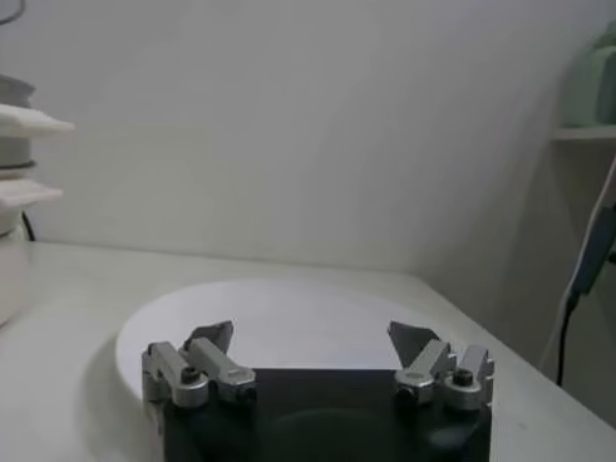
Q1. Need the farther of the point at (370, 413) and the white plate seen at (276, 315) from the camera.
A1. white plate seen at (276, 315)

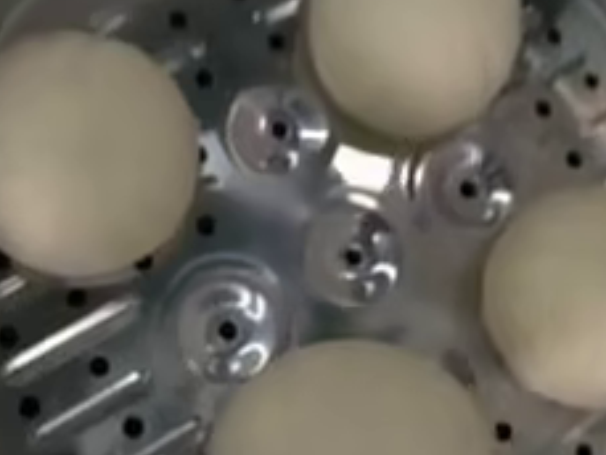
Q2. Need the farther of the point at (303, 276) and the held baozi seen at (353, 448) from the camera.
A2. point at (303, 276)

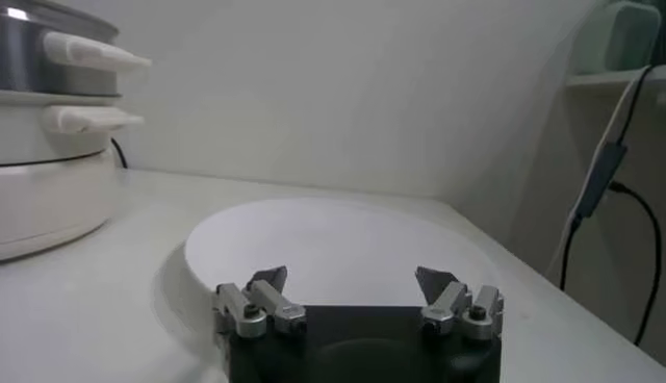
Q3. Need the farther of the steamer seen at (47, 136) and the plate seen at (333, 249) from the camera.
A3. plate

